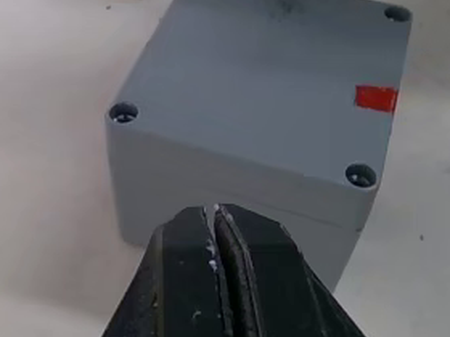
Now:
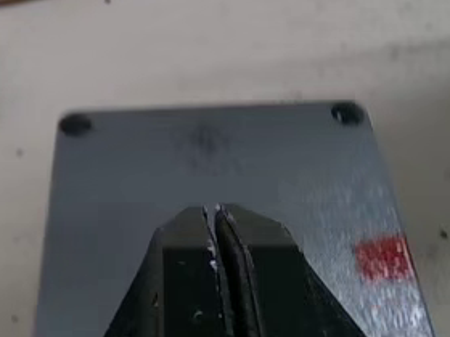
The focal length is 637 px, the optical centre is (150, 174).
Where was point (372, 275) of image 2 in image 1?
[367, 106]
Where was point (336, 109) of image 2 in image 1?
[389, 11]
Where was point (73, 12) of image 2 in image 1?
out of view
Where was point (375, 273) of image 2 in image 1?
[370, 105]
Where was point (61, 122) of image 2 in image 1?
out of view
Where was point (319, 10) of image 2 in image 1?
out of view
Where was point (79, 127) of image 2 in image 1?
out of view
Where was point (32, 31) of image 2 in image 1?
out of view
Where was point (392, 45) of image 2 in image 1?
out of view
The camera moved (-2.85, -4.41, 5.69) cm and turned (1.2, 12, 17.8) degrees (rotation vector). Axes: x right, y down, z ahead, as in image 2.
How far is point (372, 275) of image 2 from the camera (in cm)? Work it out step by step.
Match in image 1: (367, 106)
Lens distortion: small
Corrected for the turn = (367, 106) rotated by (-1.2, -12, -17.8) degrees = (201, 82)
Parallax in y = 82 - 275 = -193 px
Pixels from centre = 82 - 174 = -92 px
Depth = (focal length × move down - pixels from centre × move ahead) / parallax = (637 × (-4.41) - (-92) × 5.69) / (-193) = (-2809.17 - (-523.48)) / (-193) = -2285.69 / (-193) = 11.8 cm
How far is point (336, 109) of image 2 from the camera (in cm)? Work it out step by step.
Match in image 1: (389, 11)
Lens distortion: small
Corrected for the turn = (389, 11) rotated by (-1.2, -12, -17.8) degrees = (192, -10)
Parallax in x = 192 - 336 = -144 px
Pixels from centre = 192 - 150 = 42 px
Depth = (focal length × move right - pixels from centre × move ahead) / parallax = (637 × (-2.85) - 42 × 5.69) / (-144) = (-1815.45 - 238.98) / (-144) = -2054.43 / (-144) = 14.3 cm
